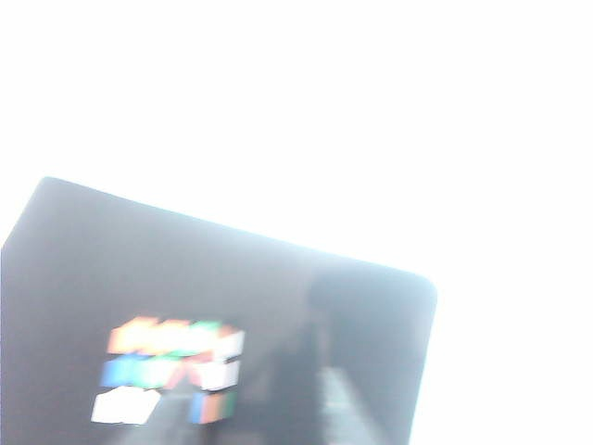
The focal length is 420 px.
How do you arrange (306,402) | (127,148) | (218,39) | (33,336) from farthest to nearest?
(218,39), (127,148), (33,336), (306,402)

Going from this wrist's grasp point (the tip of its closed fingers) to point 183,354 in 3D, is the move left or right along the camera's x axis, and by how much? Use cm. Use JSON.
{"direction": "left", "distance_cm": 6.2}

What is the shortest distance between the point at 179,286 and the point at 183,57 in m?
0.22

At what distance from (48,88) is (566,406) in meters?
0.50

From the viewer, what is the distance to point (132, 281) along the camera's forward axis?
329 millimetres

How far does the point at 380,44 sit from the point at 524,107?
135mm

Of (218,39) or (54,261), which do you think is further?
(218,39)

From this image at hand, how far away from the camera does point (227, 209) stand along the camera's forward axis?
34.3 centimetres

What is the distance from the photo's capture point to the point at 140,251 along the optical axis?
336 millimetres

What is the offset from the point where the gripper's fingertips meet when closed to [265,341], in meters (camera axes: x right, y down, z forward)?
(-0.017, 0.050, 0.209)

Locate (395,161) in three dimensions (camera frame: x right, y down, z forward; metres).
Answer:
(0.077, -0.049, 0.346)

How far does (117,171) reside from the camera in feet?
1.19

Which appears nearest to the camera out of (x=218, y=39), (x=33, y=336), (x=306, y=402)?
(x=306, y=402)

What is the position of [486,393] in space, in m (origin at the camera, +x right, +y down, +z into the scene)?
(0.125, 0.117, 0.287)

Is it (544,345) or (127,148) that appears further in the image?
(127,148)

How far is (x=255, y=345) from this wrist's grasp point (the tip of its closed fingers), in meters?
0.22

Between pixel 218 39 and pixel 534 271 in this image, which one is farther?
pixel 218 39

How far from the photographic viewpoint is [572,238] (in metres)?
0.32

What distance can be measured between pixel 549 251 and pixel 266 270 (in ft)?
0.69

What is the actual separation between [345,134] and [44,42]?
31.5 cm

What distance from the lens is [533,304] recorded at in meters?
0.30

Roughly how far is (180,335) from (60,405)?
125 millimetres

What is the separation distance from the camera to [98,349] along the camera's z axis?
0.31 metres

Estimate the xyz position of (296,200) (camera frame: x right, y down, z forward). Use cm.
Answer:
(-0.4, -1.7, 34.2)

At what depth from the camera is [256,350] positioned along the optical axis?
0.30 m

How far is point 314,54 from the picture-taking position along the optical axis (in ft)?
1.26

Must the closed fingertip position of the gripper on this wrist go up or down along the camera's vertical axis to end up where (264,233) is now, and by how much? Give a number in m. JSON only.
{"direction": "up", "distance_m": 0.028}
